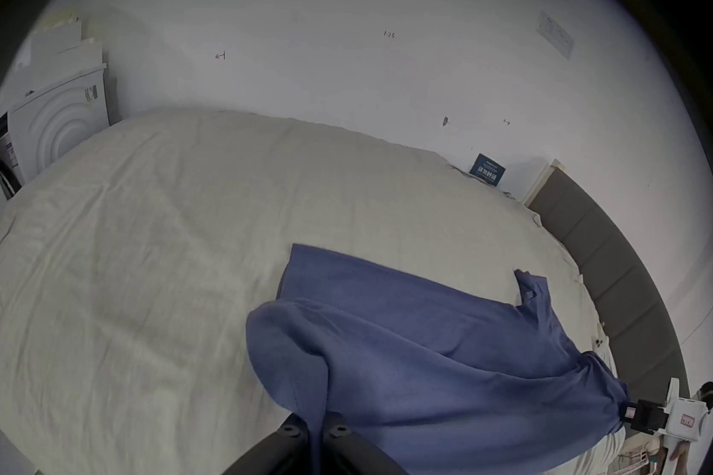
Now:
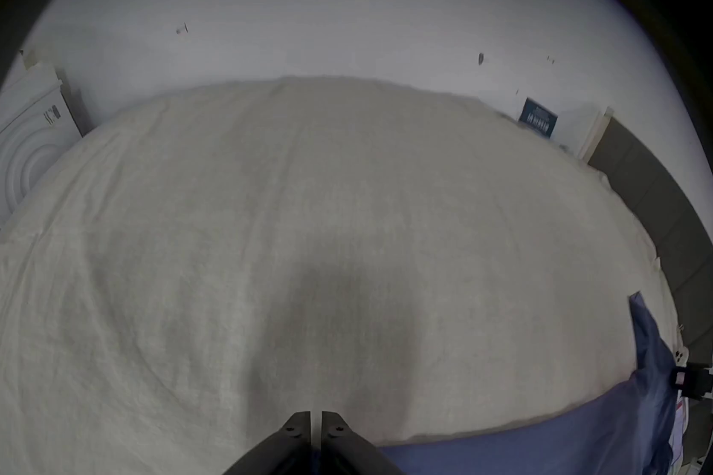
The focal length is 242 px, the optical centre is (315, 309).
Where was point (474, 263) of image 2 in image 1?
[386, 240]
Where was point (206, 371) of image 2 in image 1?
[263, 258]
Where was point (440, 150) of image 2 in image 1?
[385, 188]
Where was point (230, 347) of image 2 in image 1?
[275, 251]
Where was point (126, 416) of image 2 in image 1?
[213, 275]
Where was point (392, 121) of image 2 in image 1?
[361, 167]
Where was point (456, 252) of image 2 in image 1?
[378, 235]
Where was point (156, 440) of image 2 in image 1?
[233, 283]
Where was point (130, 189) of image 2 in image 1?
[199, 176]
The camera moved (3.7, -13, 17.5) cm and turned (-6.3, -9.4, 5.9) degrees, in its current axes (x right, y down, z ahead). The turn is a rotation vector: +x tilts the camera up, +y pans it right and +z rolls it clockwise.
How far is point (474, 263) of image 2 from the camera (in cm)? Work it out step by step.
Match in image 1: (386, 240)
Lens distortion: too large to triangulate
Estimated depth ≈ 15.9 cm
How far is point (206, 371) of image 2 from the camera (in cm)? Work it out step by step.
Match in image 1: (263, 258)
Lens distortion: too large to triangulate
Estimated depth ≈ 12.7 cm
